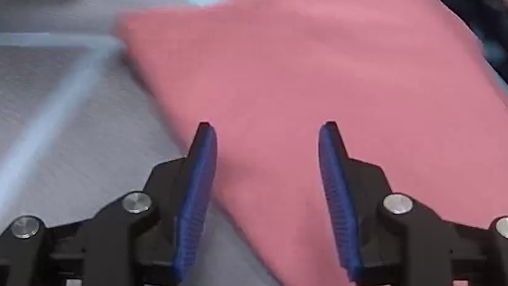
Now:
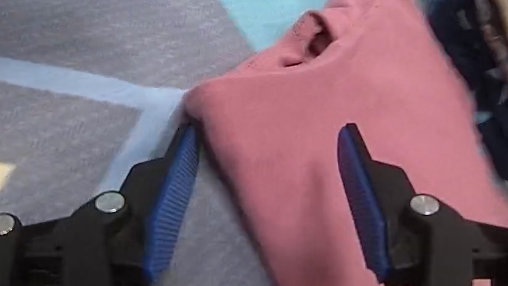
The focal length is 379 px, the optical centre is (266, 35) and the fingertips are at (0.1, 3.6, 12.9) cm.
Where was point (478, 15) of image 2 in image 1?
out of view
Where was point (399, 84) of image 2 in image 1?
[376, 33]
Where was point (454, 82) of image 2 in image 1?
[450, 20]
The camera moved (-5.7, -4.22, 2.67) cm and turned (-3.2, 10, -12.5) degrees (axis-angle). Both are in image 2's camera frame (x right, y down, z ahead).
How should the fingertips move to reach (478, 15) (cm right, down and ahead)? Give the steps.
Match in image 1: out of view, so can't triangulate
Estimated depth ~ 30.3 cm
Right of the camera ~ 19.0 cm
Down from the camera ~ -1.8 cm
Offset = (right, down, depth) - fingertips = (19.0, -1.8, 30.3) - (0.1, 3.6, 12.9) = (18.9, -5.4, 17.4) cm
Between the fingers? no
